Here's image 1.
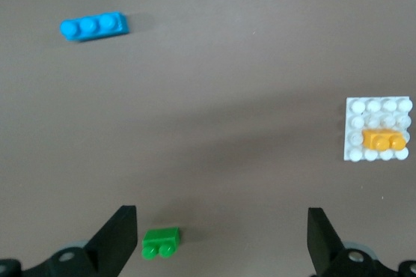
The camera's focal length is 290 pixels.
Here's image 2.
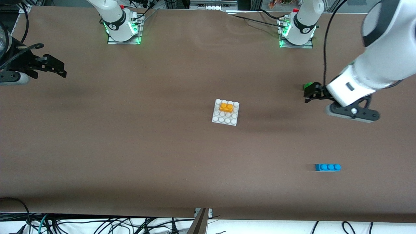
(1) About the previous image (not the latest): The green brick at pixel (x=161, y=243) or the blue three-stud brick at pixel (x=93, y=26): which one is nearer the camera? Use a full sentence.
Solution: Of the green brick at pixel (x=161, y=243) and the blue three-stud brick at pixel (x=93, y=26), nearest the camera position is the blue three-stud brick.
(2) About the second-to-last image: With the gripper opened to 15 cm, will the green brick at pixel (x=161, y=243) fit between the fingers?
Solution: Yes.
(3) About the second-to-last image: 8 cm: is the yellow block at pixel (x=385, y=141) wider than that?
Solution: No.
